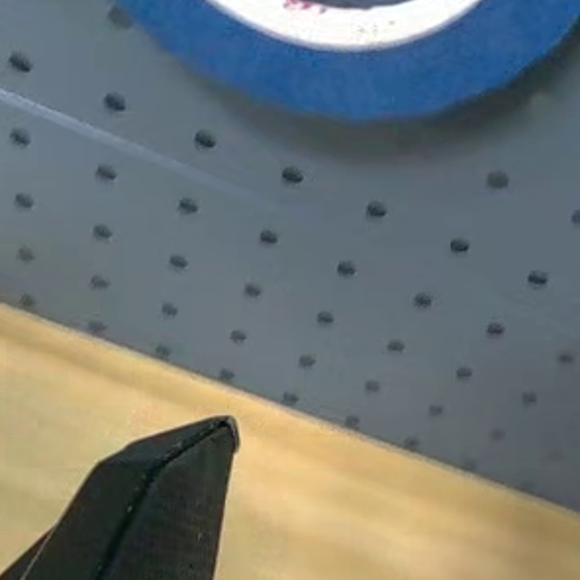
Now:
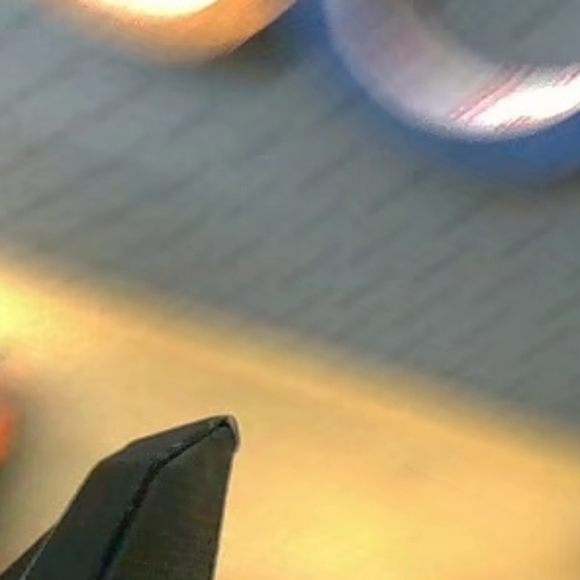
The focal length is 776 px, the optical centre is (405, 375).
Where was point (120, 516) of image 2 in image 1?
on the gripper
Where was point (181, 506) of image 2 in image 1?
on the gripper
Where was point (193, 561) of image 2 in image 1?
on the gripper
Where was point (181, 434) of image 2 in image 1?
on the gripper
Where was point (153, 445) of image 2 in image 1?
on the gripper
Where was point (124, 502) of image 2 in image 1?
on the gripper
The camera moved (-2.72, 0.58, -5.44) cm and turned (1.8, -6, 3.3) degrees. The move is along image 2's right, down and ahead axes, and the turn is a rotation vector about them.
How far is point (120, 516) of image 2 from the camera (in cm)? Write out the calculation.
Same point in image 1: it moves with the camera, so can't triangulate
Estimated depth: about 7.1 cm
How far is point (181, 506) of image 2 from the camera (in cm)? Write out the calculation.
Same point in image 1: it moves with the camera, so can't triangulate
Estimated depth: about 8.4 cm
